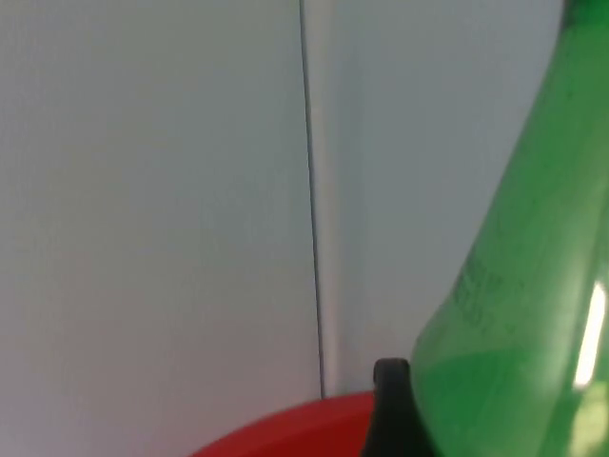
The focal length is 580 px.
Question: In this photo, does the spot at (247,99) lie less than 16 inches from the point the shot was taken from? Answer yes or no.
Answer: yes

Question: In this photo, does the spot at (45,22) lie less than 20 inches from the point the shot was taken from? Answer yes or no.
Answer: yes

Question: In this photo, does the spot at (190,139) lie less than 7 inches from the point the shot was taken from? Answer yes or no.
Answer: no

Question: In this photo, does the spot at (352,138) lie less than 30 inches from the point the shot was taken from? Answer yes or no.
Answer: yes

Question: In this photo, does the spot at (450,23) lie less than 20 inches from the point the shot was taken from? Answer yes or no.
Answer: yes

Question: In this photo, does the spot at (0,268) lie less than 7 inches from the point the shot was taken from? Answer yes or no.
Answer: no

